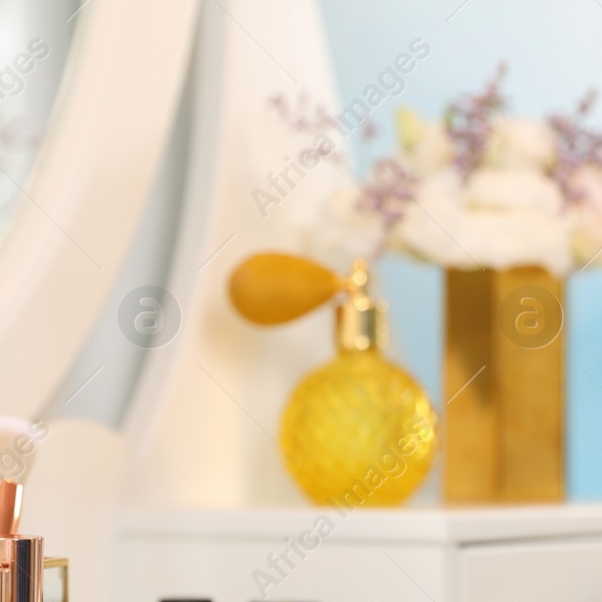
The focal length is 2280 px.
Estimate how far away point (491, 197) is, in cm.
97.6
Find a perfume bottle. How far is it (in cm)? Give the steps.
Pixel: (346, 393)
Edges: (285, 256), (391, 503)
Size in pixels = √((391 − 285)² + (503 − 256)²) = 269 px
Actual size ≈ 11.7 cm
Distance from the camera = focal length × actual size ÷ size in pixels = 2280 × 11.7 ÷ 269 = 99.2 cm
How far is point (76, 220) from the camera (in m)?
0.931
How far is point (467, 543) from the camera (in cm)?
89.7
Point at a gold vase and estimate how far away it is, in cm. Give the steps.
Pixel: (503, 384)
Edges: (503, 271), (503, 500)
Size in pixels = 500 − 271 = 229 px
Actual size ≈ 10.5 cm
Distance from the camera = focal length × actual size ÷ size in pixels = 2280 × 10.5 ÷ 229 = 104.5 cm
